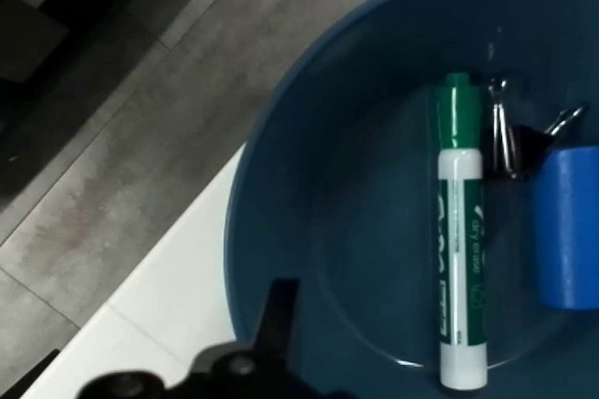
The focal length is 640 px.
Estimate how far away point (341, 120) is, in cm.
23.2
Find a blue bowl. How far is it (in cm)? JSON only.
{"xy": [330, 227], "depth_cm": 25.0}
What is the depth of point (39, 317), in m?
1.084
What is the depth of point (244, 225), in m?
0.194
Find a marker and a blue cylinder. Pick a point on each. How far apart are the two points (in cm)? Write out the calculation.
Marker: pixel (461, 333), depth ≈ 24.2 cm
Blue cylinder: pixel (573, 184), depth ≈ 23.4 cm
Offset in the image plane ≈ 6.9 cm
Depth offset = 24.2 − 23.4 = 0.8 cm
Straight-line distance = √(offset in the image plane² + depth offset²) = √(6.9² + 0.8²) = 6.9 cm
